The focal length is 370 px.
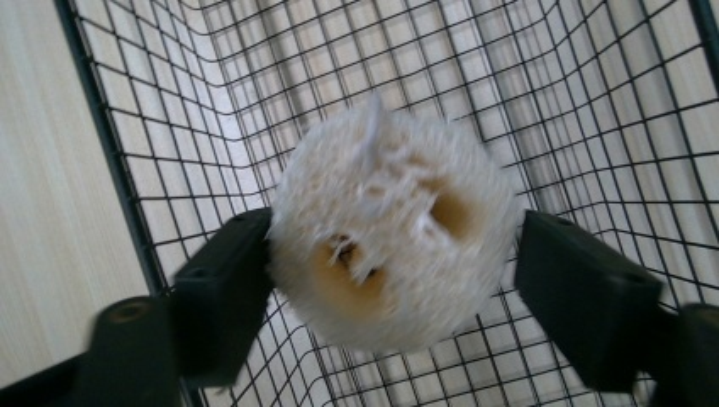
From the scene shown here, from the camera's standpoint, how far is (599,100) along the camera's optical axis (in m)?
0.153

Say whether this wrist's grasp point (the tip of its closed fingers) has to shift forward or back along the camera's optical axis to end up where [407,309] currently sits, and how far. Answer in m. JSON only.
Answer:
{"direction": "back", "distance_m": 0.035}

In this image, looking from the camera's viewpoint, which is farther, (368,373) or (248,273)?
(368,373)

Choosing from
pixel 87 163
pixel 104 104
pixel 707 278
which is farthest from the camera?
pixel 87 163

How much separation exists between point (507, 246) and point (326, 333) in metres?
0.044

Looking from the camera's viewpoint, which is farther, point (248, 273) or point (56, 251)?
point (56, 251)

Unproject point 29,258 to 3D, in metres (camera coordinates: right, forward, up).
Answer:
(-0.173, 0.192, -0.029)

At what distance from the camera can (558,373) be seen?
161mm

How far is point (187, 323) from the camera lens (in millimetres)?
66

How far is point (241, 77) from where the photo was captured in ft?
0.566

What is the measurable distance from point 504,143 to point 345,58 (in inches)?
3.16

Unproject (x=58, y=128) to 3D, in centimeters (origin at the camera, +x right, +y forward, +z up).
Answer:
(-15.3, 18.7, 3.8)

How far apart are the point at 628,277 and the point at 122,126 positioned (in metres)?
0.209

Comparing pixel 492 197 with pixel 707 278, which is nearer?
pixel 492 197

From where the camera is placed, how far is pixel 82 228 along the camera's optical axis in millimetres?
187

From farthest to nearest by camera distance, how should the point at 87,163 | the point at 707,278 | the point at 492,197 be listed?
the point at 87,163 → the point at 707,278 → the point at 492,197

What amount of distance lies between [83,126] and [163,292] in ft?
0.465

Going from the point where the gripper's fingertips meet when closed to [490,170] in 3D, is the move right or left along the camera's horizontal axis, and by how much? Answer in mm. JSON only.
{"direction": "right", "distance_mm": 19}

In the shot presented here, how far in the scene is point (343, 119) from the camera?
0.245ft

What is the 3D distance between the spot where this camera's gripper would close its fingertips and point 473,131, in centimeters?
7.4

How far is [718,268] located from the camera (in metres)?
0.151

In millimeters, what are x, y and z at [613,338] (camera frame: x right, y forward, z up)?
(44, 63, -23)

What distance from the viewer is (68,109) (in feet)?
0.609

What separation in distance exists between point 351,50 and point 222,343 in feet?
0.454

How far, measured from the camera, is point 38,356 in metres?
0.194

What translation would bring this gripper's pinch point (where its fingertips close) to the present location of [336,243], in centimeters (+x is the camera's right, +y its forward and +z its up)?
(-1.3, -3.6, -0.2)
